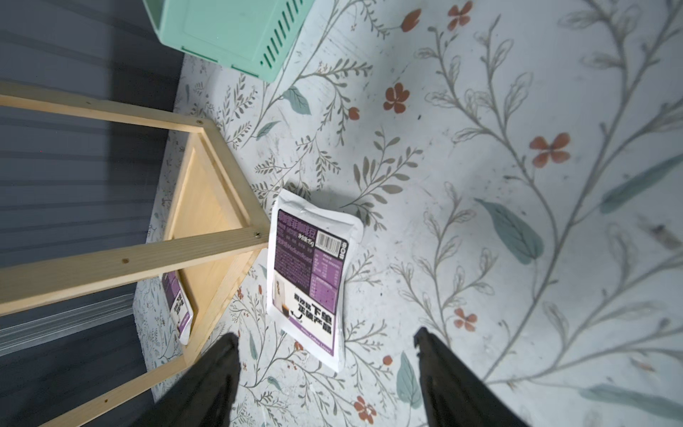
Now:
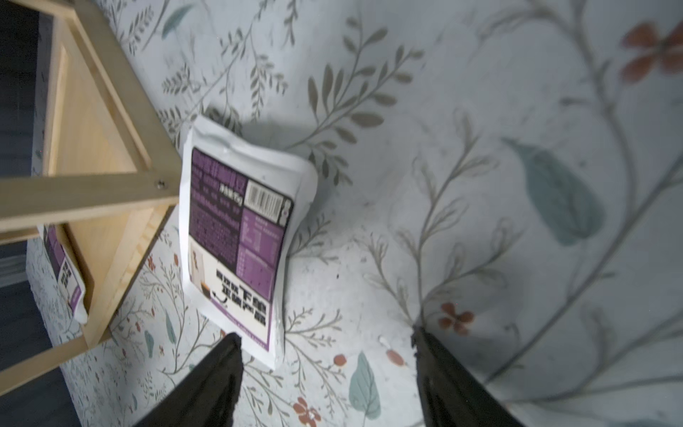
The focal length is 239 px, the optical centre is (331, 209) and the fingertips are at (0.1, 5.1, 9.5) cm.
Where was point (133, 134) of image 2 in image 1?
[238, 202]
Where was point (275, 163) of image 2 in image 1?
[334, 218]
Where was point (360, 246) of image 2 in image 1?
[395, 271]
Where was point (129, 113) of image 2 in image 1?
[235, 188]
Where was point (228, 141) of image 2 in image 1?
[303, 205]
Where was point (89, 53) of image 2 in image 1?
[211, 152]
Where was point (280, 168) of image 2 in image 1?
[338, 221]
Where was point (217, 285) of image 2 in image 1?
[294, 305]
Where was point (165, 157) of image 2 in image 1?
[258, 216]
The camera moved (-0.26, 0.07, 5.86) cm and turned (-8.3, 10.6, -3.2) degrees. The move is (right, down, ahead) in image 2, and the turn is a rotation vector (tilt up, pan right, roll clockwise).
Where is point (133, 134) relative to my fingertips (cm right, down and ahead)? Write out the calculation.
In image 1: (238, 202)
Lens distortion: small
Without the rotation = (238, 202) rotated by (8.3, -10.6, 3.2) degrees = (182, 157)
Disparity in x = 182 - 133 = 49 px
Pixels from centre = 182 - 331 = -149 px
Depth = (focal length * move right - pixels from centre * move ahead) / disparity = (239 * (-0.26) - (-149) * 5.86) / 49 = (-62.14 - (-873.14)) / 49 = 811 / 49 = 16.6 cm
Right of the camera ~ -13.7 cm
Down from the camera ~ -4.8 cm
Offset = (right, down, depth) - fingertips = (-13.7, -4.8, 16.6) - (0.1, 5.1, 9.5) = (-13.8, -9.9, 7.1) cm
Would the fingertips close on that exact spot? no
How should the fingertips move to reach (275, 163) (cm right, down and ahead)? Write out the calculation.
In image 1: (334, 218)
Lens distortion: small, but non-square pixels can throw off triangulation
Estimated depth ~ 11.0 cm
Right of the camera ~ -2.6 cm
Down from the camera ~ -1.9 cm
Offset = (right, down, depth) - fingertips = (-2.6, -1.9, 11.0) - (0.1, 5.1, 9.5) = (-2.7, -7.0, 1.5) cm
Would the fingertips close on that exact spot? no
